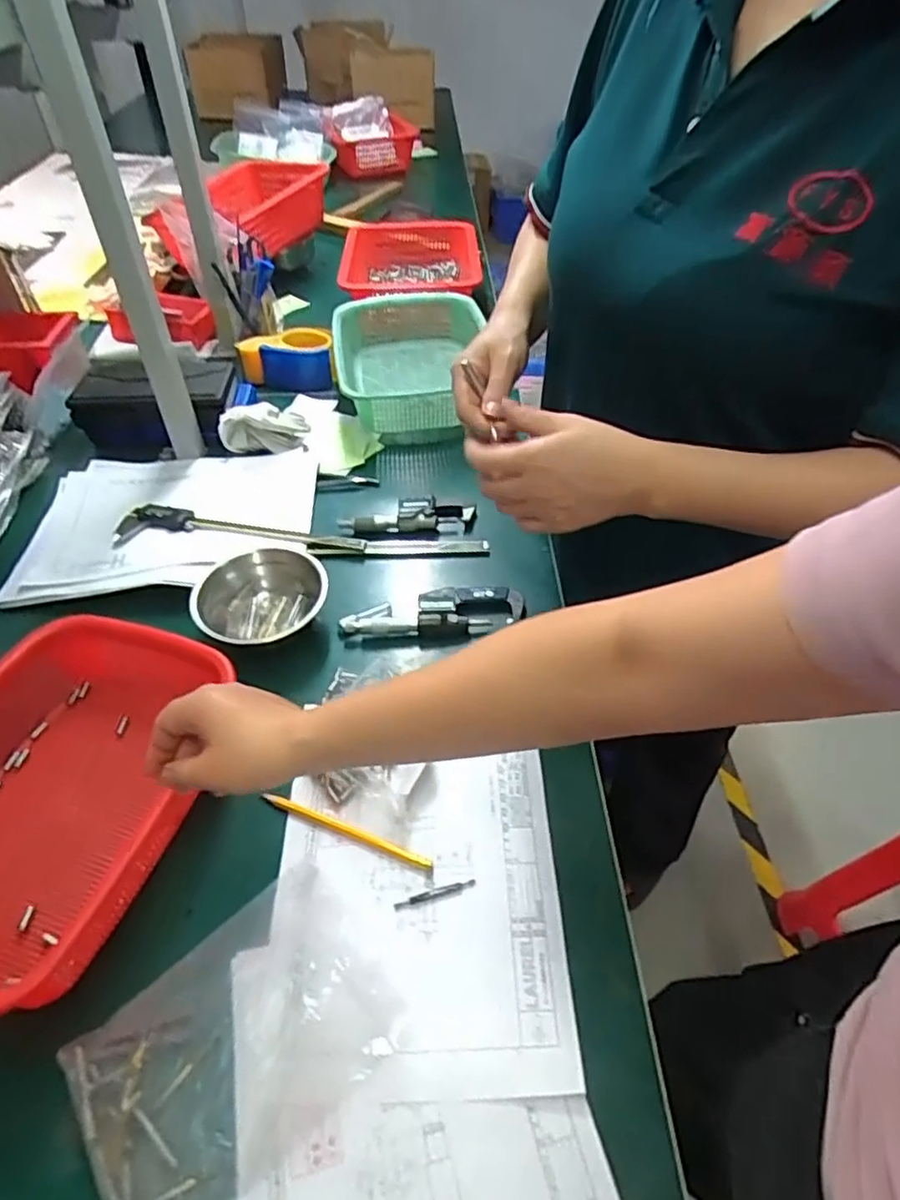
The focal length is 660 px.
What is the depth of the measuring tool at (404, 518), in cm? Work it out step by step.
Edge pixels: (339, 522), (477, 513)
True size across the view ≈ 16.1 cm
Size in the image = √((477 - 339)² + (522 - 513)²) = 138 px
Depth = focal length · true size / size in the image = 660 · 16.1 / 138 = 77.0 cm
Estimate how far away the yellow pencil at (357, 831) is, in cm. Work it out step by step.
Edge pixels: (264, 795), (433, 868)
True size across the view ≈ 14.9 cm
Size in the image = √((433 - 264)² + (868 - 795)²) = 184 px
Depth = focal length · true size / size in the image = 660 · 14.9 / 184 = 53.4 cm
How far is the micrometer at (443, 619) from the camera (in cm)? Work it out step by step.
Edge pixels: (345, 616), (525, 615)
True size across the view ≈ 18.4 cm
Size in the image = √((525 - 345)² + (616 - 615)²) = 180 px
Depth = focal length · true size / size in the image = 660 · 18.4 / 180 = 67.5 cm
